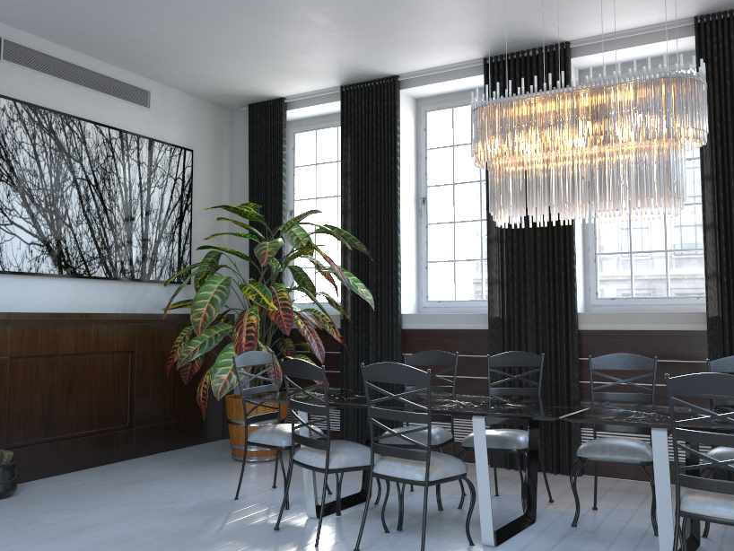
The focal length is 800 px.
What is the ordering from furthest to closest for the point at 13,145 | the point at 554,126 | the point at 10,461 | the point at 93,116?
the point at 93,116 → the point at 13,145 → the point at 10,461 → the point at 554,126

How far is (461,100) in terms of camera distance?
7.05 meters

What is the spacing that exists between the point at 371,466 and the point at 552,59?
3661 mm

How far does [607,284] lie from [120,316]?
396 centimetres

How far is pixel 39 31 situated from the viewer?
5889 mm

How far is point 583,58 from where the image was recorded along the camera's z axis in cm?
618

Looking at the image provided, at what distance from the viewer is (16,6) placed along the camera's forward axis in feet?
17.8

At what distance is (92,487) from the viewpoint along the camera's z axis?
18.4ft

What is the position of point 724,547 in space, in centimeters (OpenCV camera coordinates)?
(182, 139, 410)

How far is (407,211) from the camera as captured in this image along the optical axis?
23.4ft

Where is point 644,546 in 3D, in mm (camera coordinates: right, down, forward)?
(1424, 1390, 4119)

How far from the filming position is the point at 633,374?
229 inches

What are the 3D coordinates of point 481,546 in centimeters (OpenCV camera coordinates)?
(59, 139, 413)

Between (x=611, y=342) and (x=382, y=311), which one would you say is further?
(x=382, y=311)

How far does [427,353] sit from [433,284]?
1.76m

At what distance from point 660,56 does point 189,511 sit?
476 centimetres

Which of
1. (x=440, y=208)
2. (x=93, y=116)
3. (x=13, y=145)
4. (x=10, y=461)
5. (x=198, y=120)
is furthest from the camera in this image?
(x=198, y=120)

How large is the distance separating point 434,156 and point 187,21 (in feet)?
8.38

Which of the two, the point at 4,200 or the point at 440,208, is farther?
the point at 440,208

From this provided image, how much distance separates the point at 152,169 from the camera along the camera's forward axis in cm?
702

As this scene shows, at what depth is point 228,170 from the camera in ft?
26.4

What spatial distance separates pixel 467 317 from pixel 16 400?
349cm
